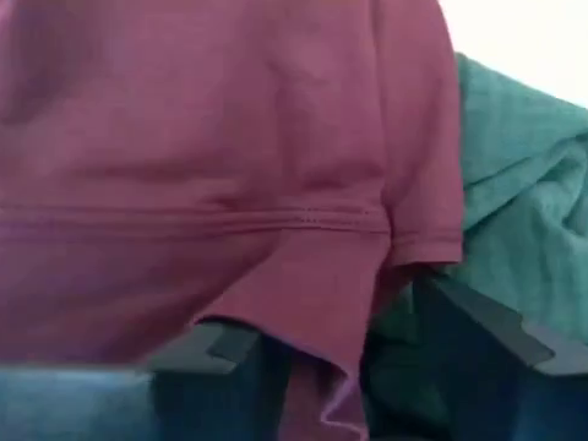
The maroon cloth near (174, 159) is how far from the spot at (348, 297)? Report lengths in cm. Round it. Answer in JSON.

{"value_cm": 5}

Need depth of the spot at (545, 113) from the camera. Report lengths in cm. Round it. Answer in JSON.

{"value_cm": 10}

Distance of the spot at (537, 126) relative to the spot at (308, 263)? Report lengths in cm. Round it. Answer in JSON.

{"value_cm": 7}

For this image, determine the depth of the maroon cloth near (174, 159). Report lengths in cm. Round it. Answer in JSON.

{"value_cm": 9}

Is the spot at (308, 263) further away from the camera than the spot at (71, 376)? Answer in JSON.

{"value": true}

Does the gap between the lens and the spot at (360, 246) exceed 6cm? Answer in JSON.

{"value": true}

